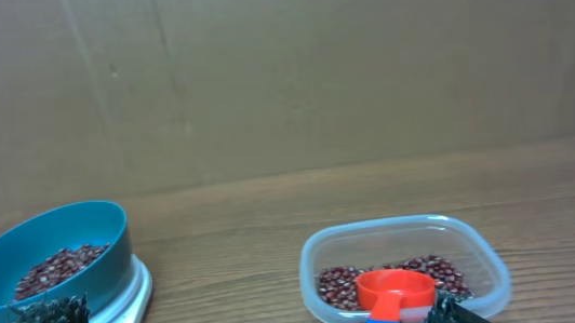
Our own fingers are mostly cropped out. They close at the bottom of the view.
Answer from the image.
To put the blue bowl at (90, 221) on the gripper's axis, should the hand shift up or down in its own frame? down
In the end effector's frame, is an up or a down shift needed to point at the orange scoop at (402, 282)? down
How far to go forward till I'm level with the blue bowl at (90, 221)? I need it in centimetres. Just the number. 30.6
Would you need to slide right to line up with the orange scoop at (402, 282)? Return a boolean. True
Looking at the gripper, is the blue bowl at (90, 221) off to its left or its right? left
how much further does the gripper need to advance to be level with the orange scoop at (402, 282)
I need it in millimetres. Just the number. 172
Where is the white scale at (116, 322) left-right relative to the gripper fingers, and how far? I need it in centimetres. 14.8 left
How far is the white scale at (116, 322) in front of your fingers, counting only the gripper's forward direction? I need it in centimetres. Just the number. 19.6
